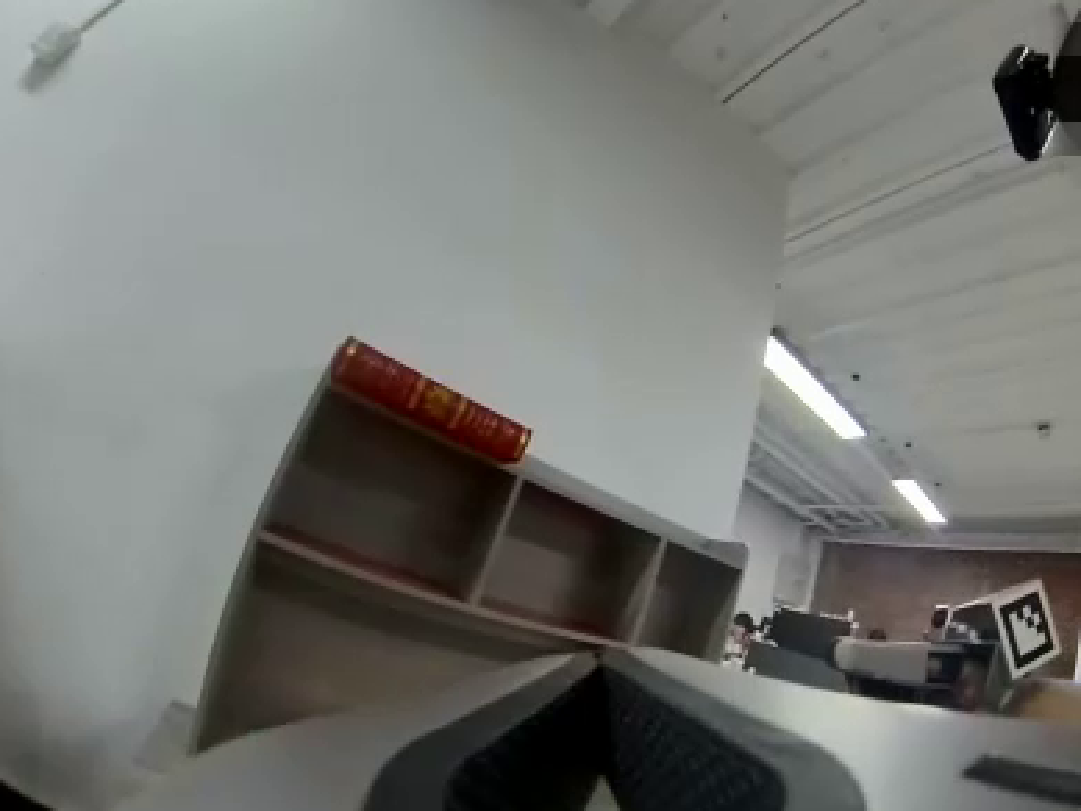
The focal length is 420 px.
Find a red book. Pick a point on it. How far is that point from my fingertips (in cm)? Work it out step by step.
Where the fingertips would meet: at (600, 641), depth ≈ 11.0 cm
Red book: at (429, 398), depth ≈ 51.0 cm
Ahead = object depth - fingertip depth = 51.0 - 11.0 = 40.0 cm
Right of the fingertips ≈ -18.7 cm
Down from the fingertips ≈ -11.8 cm
Straight-line distance = √(ahead² + right² + down²) = √(40.0² + (-18.7)² + (-11.8)²) = 45.7 cm
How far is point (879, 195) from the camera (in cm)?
135.7
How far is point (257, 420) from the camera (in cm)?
55.0
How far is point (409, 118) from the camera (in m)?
0.699
